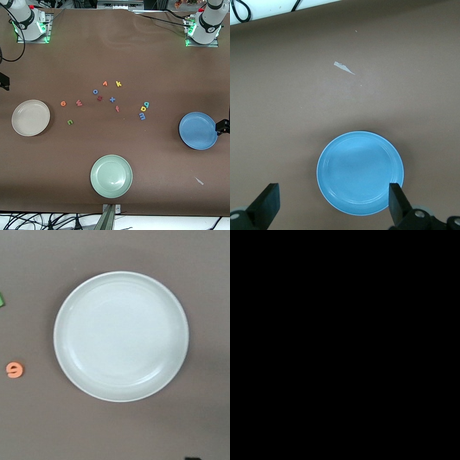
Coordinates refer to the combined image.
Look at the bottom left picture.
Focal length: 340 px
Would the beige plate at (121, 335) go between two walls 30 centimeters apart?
yes

